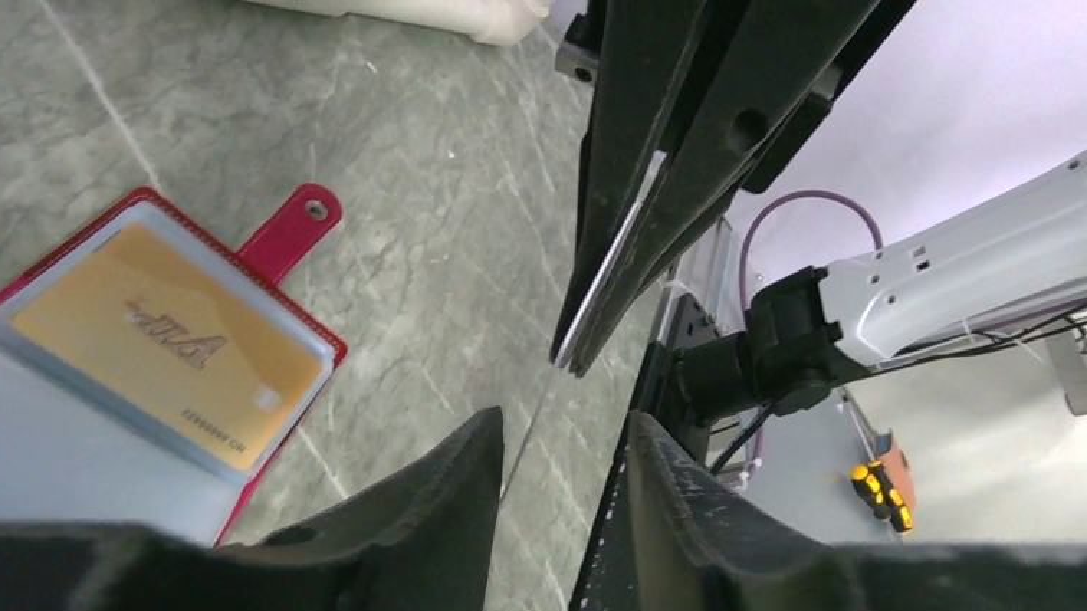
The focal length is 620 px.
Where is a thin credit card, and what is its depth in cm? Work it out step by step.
Location: (141, 322)
Opposite edges: (128, 401), (212, 277)
Size in the image = √((212 - 128)² + (401 - 277)²) = 150 px
True size ≈ 5.5 cm
Distance from the camera = focal length × true size / size in the image = 620 × 5.5 / 150 = 22.7 cm
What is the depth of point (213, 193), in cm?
27.2
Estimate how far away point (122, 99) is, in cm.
25.5
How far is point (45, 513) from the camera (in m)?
0.18
